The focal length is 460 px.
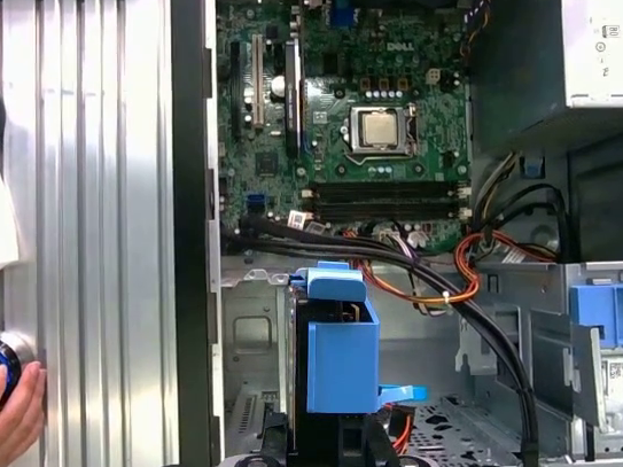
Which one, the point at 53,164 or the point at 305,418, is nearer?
the point at 305,418

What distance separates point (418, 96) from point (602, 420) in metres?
0.314

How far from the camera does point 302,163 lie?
43.8 centimetres

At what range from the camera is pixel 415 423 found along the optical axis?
15.48 inches

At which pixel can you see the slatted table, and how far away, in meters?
(93, 259), 0.433 meters

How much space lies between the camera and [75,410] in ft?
1.391

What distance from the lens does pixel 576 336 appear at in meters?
0.282

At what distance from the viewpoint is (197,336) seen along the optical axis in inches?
10.53

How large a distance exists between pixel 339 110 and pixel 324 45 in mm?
66

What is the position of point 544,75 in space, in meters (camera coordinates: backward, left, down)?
(-0.334, -0.168, -0.114)

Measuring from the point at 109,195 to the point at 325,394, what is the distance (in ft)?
1.269

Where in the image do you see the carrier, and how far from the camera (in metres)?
(341, 351), 0.119 metres

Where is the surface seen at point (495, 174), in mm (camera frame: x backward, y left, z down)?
(-441, -176, -56)

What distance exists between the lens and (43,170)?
436 mm

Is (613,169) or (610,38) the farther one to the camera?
(613,169)

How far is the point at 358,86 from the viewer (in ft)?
1.460

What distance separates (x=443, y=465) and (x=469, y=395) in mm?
149

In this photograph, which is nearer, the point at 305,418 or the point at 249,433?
the point at 305,418

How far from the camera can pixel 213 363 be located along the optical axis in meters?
0.273
